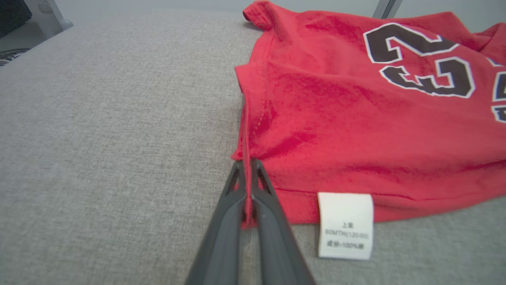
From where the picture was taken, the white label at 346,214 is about 3.6 inches away.
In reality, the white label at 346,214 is 1.0 inches wide.
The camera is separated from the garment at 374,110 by 5.3 inches.
